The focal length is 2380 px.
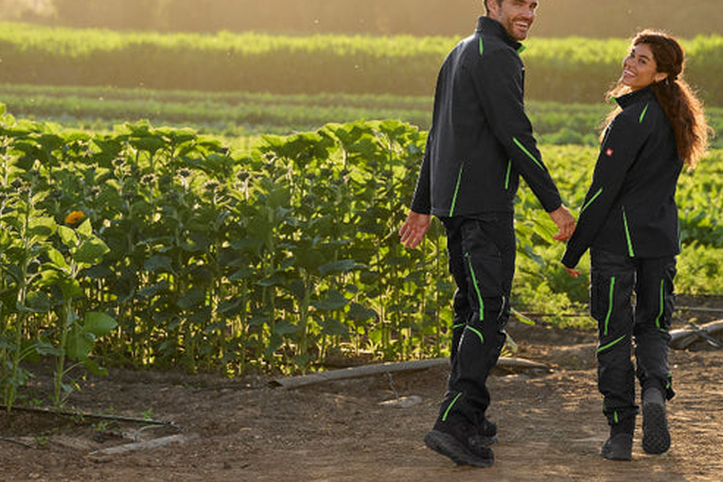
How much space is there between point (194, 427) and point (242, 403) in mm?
779

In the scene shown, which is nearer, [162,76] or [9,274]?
[9,274]

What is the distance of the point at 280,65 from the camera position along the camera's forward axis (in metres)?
76.9

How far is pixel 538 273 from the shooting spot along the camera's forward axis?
719 inches

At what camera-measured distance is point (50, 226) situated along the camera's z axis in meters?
9.89

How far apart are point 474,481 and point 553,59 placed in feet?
207

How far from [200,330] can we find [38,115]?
4230cm

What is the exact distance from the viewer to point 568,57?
7107cm

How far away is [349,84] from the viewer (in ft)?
249

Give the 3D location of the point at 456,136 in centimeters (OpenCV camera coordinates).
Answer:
(36, -39, 894)

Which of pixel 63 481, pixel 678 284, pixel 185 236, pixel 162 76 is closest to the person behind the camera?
pixel 63 481

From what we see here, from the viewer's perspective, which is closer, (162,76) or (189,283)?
(189,283)

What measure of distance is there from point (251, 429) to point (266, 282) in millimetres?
1612

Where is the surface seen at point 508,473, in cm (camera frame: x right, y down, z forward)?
(54, 86, 879)

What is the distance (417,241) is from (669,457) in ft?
4.35

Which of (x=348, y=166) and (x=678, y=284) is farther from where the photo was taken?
(x=678, y=284)

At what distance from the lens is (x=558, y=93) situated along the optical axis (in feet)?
234

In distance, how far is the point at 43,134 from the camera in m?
12.7

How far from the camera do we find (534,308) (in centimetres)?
1691

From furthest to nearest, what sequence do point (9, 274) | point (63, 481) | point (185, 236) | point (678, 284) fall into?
1. point (678, 284)
2. point (185, 236)
3. point (9, 274)
4. point (63, 481)

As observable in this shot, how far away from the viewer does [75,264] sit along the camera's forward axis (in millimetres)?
10522

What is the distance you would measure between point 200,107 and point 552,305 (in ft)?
132

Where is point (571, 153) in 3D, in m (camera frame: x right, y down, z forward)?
(3.03, -1.27, 34.42)
